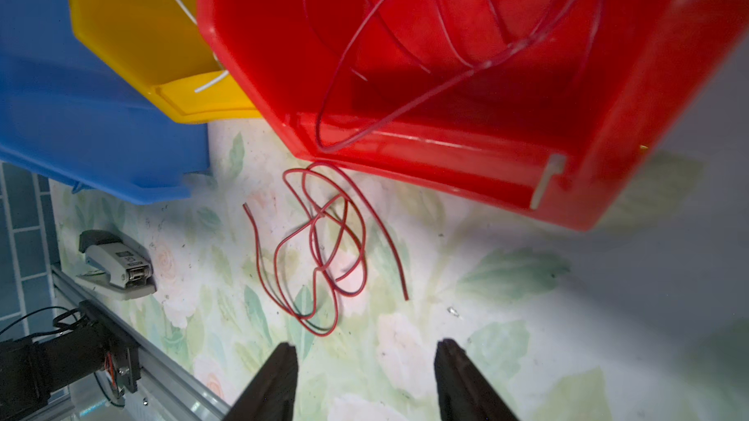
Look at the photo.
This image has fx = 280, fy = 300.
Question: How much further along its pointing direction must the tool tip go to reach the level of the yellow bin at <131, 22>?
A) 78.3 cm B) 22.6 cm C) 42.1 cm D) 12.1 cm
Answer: D

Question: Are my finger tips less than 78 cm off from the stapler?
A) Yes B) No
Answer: A

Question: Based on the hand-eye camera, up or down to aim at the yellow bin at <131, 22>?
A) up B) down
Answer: A

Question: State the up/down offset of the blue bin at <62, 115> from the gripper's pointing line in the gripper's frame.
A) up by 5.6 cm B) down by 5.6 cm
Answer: A

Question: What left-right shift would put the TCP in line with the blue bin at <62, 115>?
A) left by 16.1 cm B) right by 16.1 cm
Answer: A

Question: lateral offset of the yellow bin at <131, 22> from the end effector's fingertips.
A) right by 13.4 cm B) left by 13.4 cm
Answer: B

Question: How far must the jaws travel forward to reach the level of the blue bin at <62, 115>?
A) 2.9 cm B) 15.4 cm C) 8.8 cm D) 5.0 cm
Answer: C

